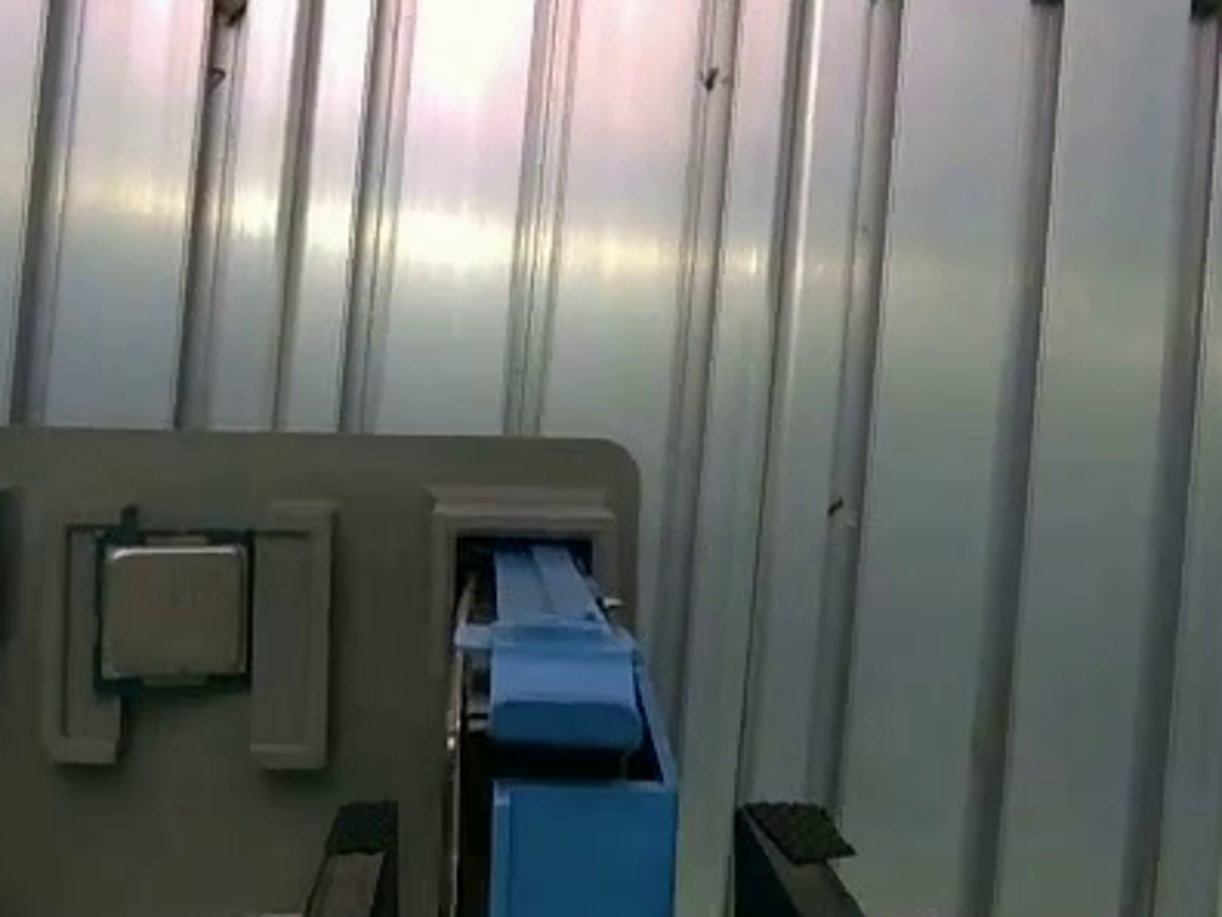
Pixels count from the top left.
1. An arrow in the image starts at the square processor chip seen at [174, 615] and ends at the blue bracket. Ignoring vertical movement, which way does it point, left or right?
right
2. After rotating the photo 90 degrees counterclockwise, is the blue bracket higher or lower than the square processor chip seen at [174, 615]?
higher
